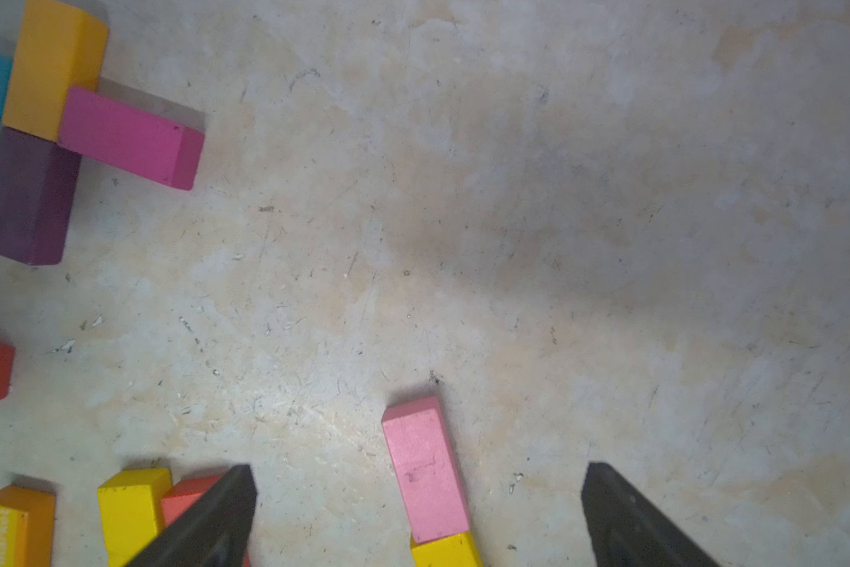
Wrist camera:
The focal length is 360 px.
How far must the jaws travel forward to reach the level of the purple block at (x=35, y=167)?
10.7 centimeters
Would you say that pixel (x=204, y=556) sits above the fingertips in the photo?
no
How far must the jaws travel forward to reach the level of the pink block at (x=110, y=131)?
11.0 centimeters
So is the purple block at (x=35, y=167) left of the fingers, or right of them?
left
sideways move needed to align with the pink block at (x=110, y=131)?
left: 14.7 centimeters
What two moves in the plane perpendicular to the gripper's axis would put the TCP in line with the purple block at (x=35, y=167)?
left: 18.5 centimeters, up: 4.9 centimeters
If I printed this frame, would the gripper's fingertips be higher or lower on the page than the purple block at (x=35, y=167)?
lower
